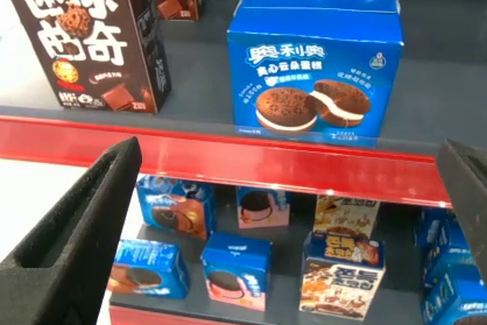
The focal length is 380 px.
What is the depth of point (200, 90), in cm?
35.5
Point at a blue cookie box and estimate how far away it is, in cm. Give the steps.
Location: (296, 46)
Endpoints: (230, 56), (395, 71)
Size in the image = sqrt((395 - 230)^2 + (71 - 56)^2) = 166 px
Real size: about 11.0 cm
Distance = focal length * real size / size in the image = 380 * 11.0 / 166 = 25.2 cm
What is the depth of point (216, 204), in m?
0.735
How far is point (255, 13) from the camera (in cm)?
26.2
